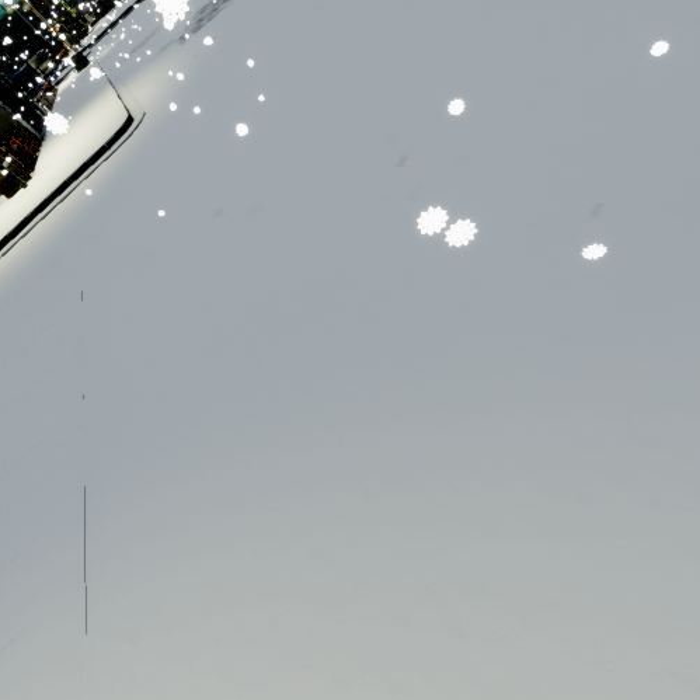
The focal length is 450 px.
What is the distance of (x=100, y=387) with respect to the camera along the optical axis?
5.43 meters

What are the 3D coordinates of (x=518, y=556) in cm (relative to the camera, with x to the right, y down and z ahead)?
(81, 98, 224)

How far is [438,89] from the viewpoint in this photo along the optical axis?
16.1ft

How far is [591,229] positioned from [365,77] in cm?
467

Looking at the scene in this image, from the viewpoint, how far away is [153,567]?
3.48 m

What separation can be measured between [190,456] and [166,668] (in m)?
1.42

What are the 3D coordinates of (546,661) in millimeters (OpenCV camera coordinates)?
(832, 1303, 2001)

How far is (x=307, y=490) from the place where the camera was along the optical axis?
10.1 ft

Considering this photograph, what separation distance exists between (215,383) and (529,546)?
117 inches

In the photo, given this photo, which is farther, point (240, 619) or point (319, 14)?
point (319, 14)

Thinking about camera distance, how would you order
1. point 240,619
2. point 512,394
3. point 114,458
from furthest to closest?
point 114,458 → point 240,619 → point 512,394

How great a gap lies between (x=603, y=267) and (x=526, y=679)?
2.19 m

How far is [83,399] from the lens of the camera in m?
5.95

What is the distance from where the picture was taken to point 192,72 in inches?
508

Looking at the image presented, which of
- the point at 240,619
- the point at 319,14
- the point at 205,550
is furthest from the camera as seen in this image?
the point at 319,14

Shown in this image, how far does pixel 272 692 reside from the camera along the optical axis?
257cm

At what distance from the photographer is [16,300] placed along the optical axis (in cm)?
945

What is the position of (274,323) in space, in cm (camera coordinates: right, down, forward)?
(-71, -27, 424)

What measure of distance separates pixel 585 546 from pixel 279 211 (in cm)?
456

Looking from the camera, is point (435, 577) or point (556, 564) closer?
point (556, 564)

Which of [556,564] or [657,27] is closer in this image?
[556,564]

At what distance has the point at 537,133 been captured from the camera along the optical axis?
3.62 meters

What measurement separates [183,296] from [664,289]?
4.89 metres
